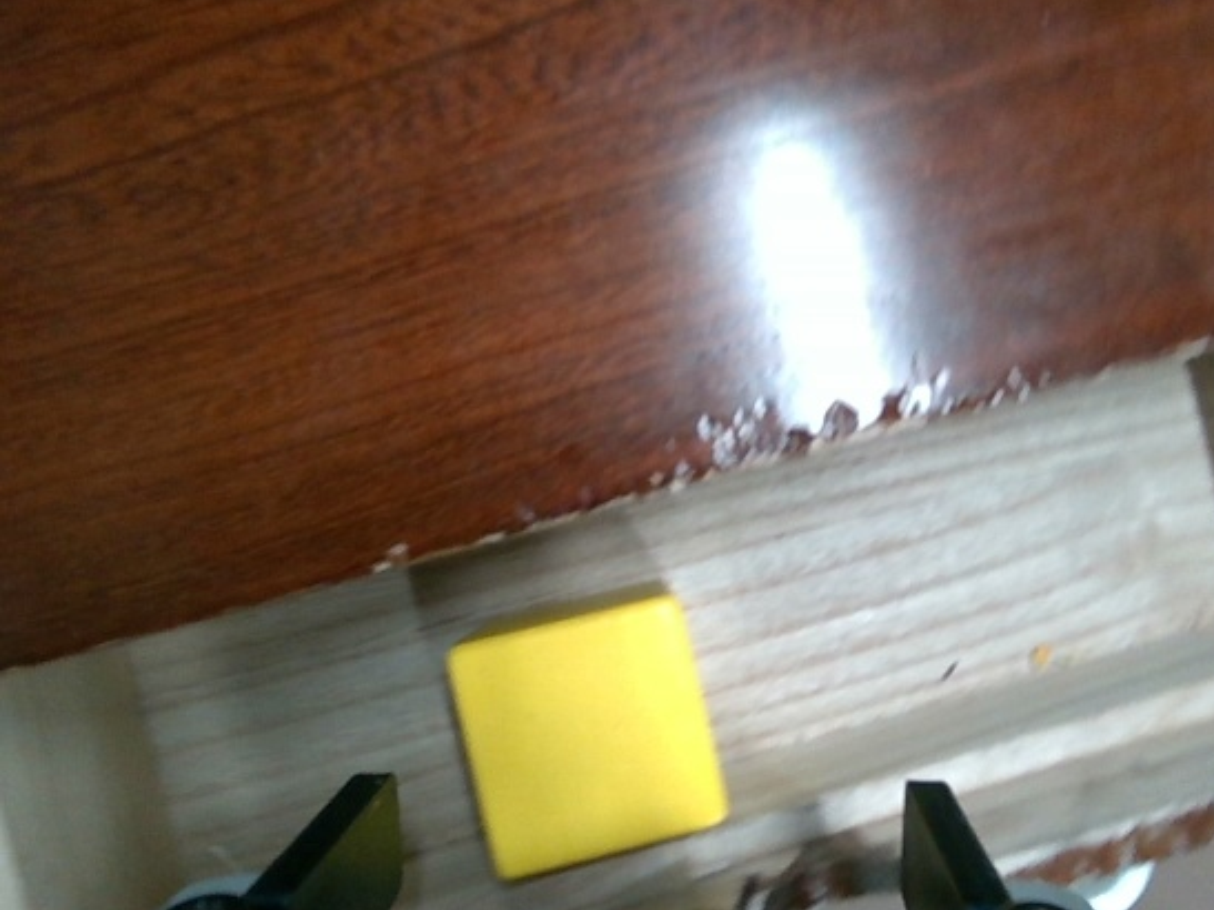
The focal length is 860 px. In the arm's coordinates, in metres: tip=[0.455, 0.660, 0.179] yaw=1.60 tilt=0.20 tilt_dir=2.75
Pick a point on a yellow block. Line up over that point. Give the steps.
Yellow block: pixel (582, 731)
Spot straight below the gripper: (657, 778)
Error right in the picture: about -0.016 m
Error up in the picture: about 0.010 m
Picture right, in the arm's axes = (cos(yaw), sin(yaw)) = (cos(1.60), sin(1.60)) = (-0.029, 1.000)
Picture up, in the arm's axes = (-sin(yaw), cos(yaw)) = (-1.000, -0.029)
Move = error right * picture right + error up * picture up = -0.016 * (-0.029, 1.000) + 0.010 * (-1.000, -0.029) = (-0.010, -0.016) m
New position = tip + move = (0.455, 0.660) + (-0.010, -0.016) = (0.445, 0.644) m
Distance to move = sqrt((-0.010)^2 + (-0.016)^2) = 0.019 m
Lined up already (within 0.02 m)? 0.019 < 0.02, so yes
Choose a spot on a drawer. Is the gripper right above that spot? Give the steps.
Drawer: pixel (999, 553)
Spot straight below the gripper: (657, 778)
Error right in the picture: about 0.097 m
Error up in the picture: about 0.046 m
Picture right, in the arm's axes = (cos(yaw), sin(yaw)) = (cos(1.60), sin(1.60)) = (-0.029, 1.000)
Picture up, in the arm's axes = (-sin(yaw), cos(yaw)) = (-1.000, -0.029)
Move = error right * picture right + error up * picture up = 0.097 * (-0.029, 1.000) + 0.046 * (-1.000, -0.029) = (-0.049, 0.096) m
New position = tip + move = (0.455, 0.660) + (-0.049, 0.096) = (0.406, 0.756) m
Distance to move = sqrt((-0.049)^2 + 0.096^2) = 0.108 m
Lined up (within 0.02 m)? 0.108 >= 0.02, so no
